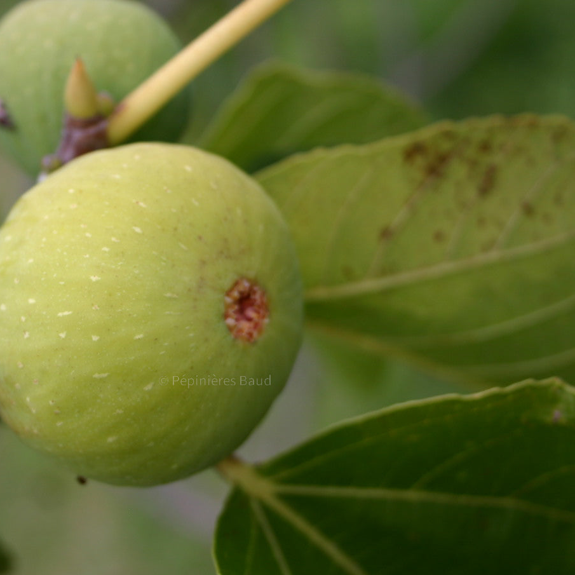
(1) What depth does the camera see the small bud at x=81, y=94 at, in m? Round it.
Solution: The small bud at x=81, y=94 lies at roughly 0.16 metres from the camera.
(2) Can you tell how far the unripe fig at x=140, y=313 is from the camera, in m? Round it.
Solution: The estimated depth of the unripe fig at x=140, y=313 from the camera is 0.14 metres.
